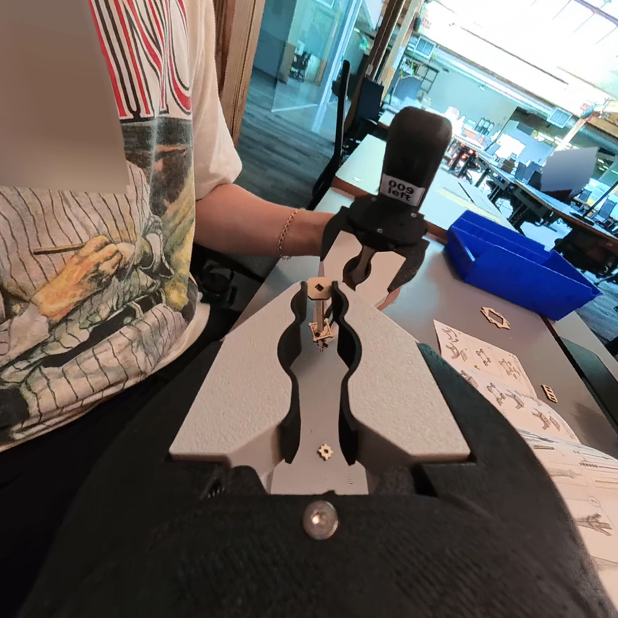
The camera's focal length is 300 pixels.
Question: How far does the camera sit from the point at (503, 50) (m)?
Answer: Looks like 4.825 meters.

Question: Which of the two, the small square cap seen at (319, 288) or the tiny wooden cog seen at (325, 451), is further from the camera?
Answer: The tiny wooden cog, it's more distant.

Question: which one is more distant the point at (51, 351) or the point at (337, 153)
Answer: The point at (337, 153) lies farther out.

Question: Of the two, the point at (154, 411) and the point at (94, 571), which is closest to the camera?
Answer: The point at (94, 571), I think.

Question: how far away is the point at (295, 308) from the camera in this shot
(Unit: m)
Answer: That's 0.113 meters.

